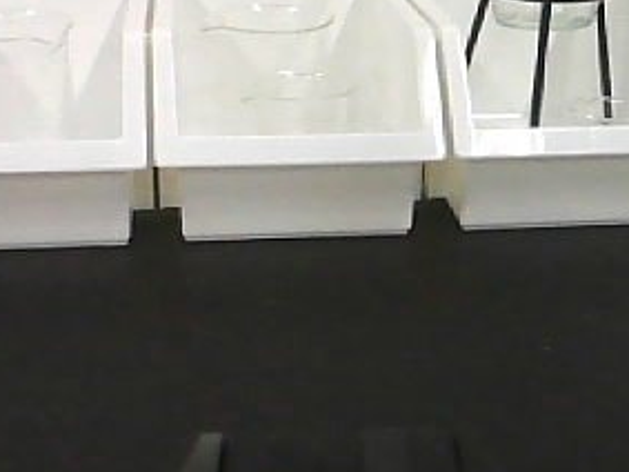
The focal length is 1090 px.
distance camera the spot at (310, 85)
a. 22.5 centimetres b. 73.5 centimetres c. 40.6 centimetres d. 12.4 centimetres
b
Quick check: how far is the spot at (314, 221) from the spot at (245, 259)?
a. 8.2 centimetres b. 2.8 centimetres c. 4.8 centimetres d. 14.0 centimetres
c
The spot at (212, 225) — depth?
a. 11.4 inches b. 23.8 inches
b
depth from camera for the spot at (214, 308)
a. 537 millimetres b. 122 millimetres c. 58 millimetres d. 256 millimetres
a
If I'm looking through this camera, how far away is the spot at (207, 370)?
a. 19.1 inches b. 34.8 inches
a
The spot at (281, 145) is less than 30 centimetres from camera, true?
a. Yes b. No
b
